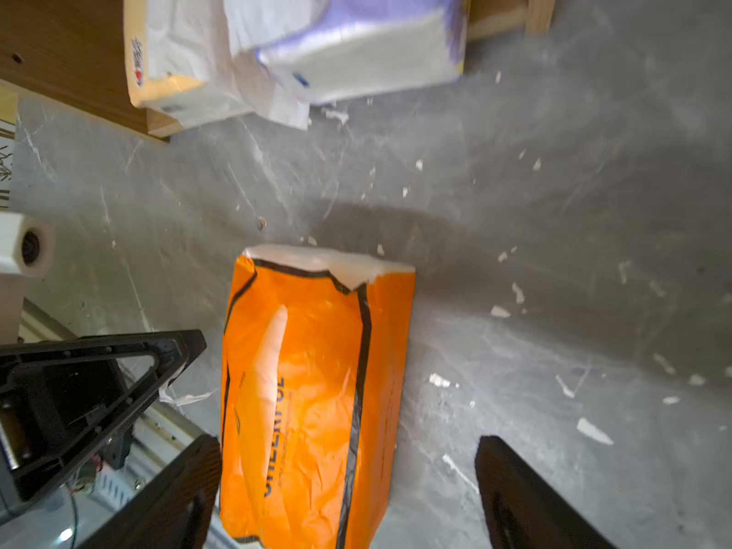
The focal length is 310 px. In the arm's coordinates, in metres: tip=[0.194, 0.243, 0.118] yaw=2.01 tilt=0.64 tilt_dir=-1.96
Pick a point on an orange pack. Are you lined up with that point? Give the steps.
Orange pack: pixel (316, 328)
Where the gripper would land, going straight down: (424, 362)
Gap right in the image ≈ -0.028 m
Gap up in the image ≈ 0.029 m
Image right, in the arm's axes = (cos(yaw), sin(yaw)) = (cos(2.01), sin(2.01)) = (-0.425, 0.905)
Image up, in the arm's axes = (-sin(yaw), cos(yaw)) = (-0.905, -0.425)
Move = gap right * image right + gap up * image up = -0.028 * (-0.425, 0.905) + 0.029 * (-0.905, -0.425) = (-0.014, -0.038) m
Target = tip + move = (0.194, 0.243) + (-0.014, -0.038) = (0.180, 0.205) m
Length of the move = sqrt((-0.014)^2 + (-0.038)^2) = 0.040 m
Lined up (within 0.02 m)? 0.040 >= 0.02, so no
